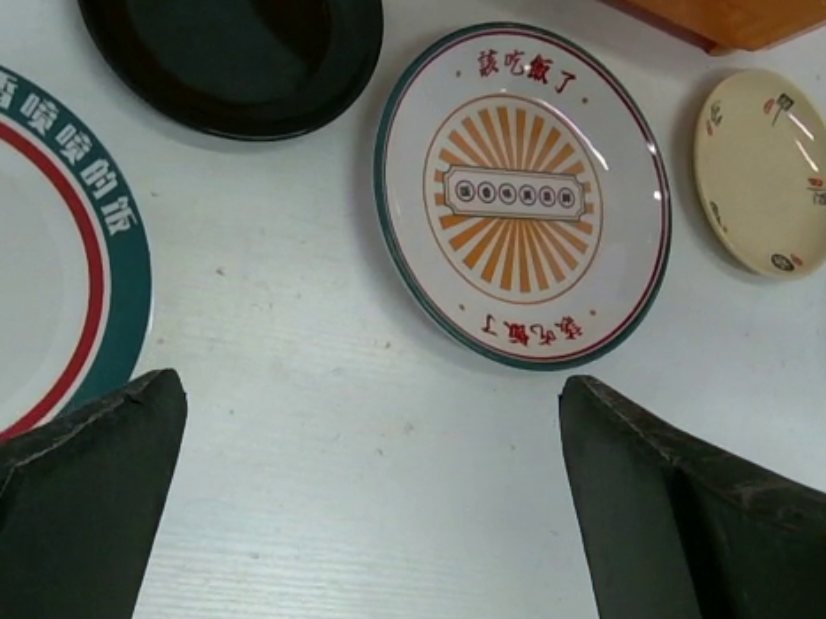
the glossy black plate @ <230, 0> left/right from fingers (m): left 0.078
tool tip to the sunburst plate @ <524, 195> (m): 0.288
the glossy black plate @ <230, 0> ahead of fingertips along the gripper's pointing direction (m): 0.256
